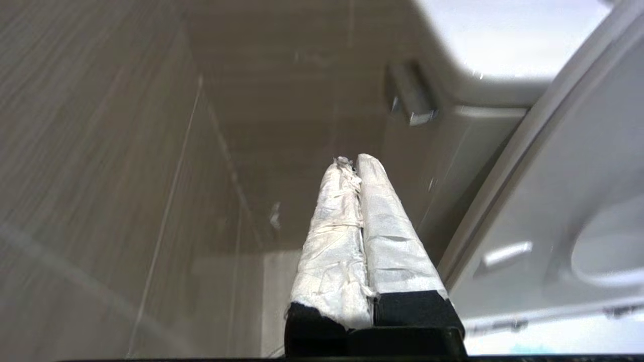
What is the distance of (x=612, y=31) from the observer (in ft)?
0.676

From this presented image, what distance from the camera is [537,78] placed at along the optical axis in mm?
254

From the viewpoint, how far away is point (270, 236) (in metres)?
0.939

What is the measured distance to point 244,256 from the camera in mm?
795

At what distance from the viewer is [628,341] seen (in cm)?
46.3
